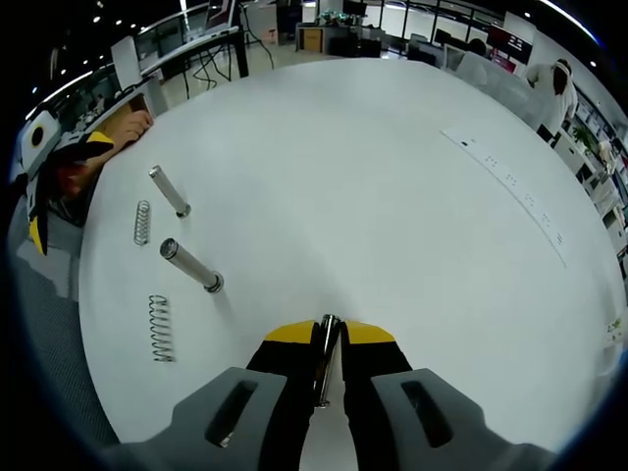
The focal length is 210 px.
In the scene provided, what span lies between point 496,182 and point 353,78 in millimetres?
363

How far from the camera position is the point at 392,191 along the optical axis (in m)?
0.183

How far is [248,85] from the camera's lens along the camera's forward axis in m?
0.357

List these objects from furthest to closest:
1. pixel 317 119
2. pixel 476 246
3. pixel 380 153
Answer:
pixel 317 119 → pixel 380 153 → pixel 476 246

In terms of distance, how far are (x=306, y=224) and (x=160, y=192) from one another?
0.187 meters

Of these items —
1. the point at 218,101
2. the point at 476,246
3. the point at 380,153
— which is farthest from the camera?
the point at 218,101

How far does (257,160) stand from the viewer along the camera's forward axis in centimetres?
20.8

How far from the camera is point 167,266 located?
0.470 feet

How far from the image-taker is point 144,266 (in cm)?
14.2

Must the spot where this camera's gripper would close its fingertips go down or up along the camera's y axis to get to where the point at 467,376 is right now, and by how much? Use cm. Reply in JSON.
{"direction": "down", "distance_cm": 4.3}

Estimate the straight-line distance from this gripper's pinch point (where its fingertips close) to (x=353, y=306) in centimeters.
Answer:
2.2

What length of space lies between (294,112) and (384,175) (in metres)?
0.172

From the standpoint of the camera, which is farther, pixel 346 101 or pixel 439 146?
pixel 346 101

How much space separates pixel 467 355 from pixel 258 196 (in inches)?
8.60

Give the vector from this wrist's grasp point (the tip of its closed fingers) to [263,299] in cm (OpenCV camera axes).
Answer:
(-4.4, -1.6, 0.7)

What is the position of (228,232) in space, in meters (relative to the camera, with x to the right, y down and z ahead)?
(-0.078, -0.001, 0.161)

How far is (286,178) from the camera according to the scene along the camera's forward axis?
0.192m

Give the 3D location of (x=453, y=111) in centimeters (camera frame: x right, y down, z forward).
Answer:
(26.9, -24.9, 31.0)

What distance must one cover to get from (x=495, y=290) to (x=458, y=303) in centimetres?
4.6

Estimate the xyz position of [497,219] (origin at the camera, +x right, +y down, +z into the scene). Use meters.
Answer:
(0.193, -0.015, 0.169)

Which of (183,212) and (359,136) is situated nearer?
(183,212)

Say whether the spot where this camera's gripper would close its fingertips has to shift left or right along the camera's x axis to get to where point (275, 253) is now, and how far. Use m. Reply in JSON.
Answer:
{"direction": "left", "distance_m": 0.039}

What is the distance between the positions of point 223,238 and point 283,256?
0.054 metres

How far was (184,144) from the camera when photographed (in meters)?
0.240

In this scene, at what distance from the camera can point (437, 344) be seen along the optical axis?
0.113 meters

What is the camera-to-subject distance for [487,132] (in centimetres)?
28.0
